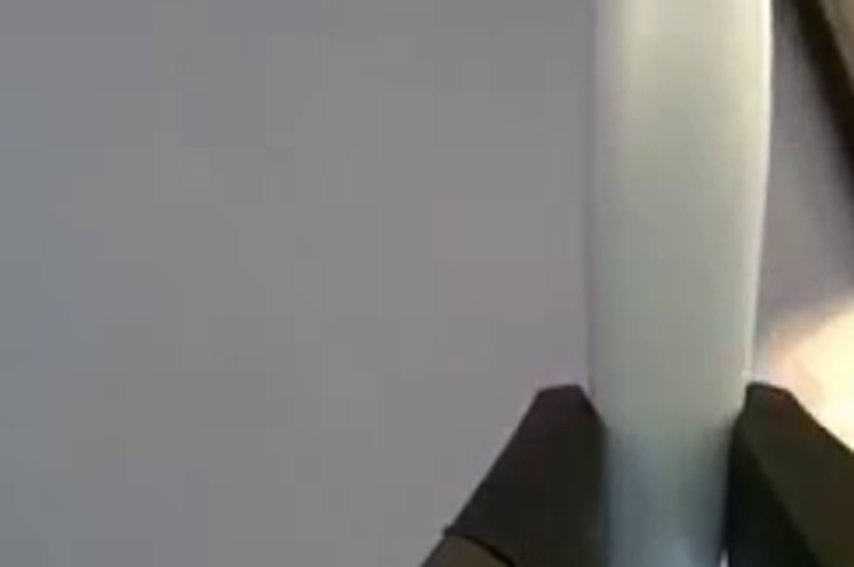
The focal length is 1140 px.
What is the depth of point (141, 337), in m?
0.227
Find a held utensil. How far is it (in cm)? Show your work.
Location: (680, 201)
Opposite edges: (591, 396), (741, 400)
Apparent size = sqrt((741 - 591)**2 + (400 - 396)**2) = 150 px
Physical size ~ 1.3 cm
Distance from the camera = focal length * physical size / apparent size = 1140 * 1.3 / 150 = 9.9 cm
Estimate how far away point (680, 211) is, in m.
0.094
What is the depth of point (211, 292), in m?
0.238
